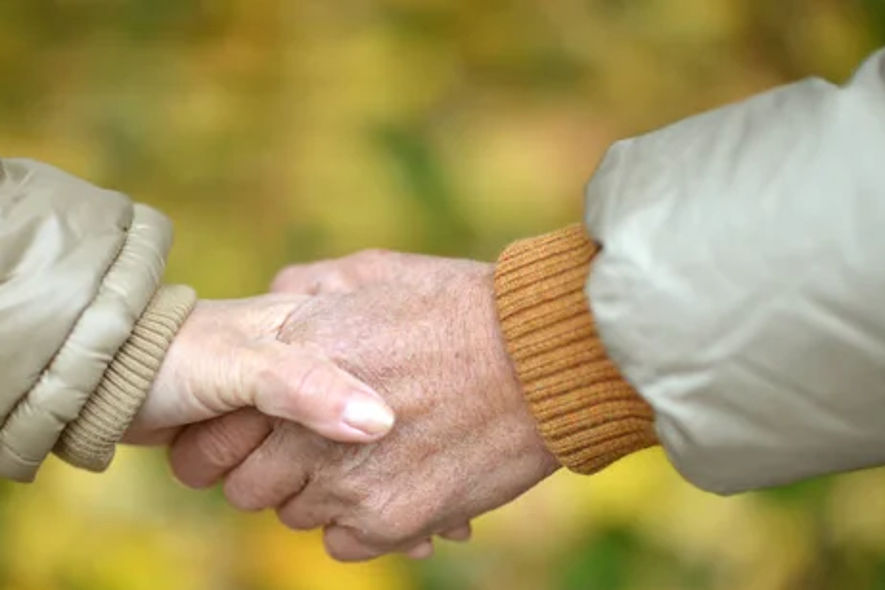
The spot at (761, 165) sits 22.9 inches from the camera.
The elastic jacket cuff at (125, 382) appears at a camera distance of 25.9 inches.
Measured from the camera, the spot at (81, 407) is 25.7 inches away.
The 3D distance between the spot at (845, 138) and the tan knitted cuff at (567, 353) comes to 4.6 inches.
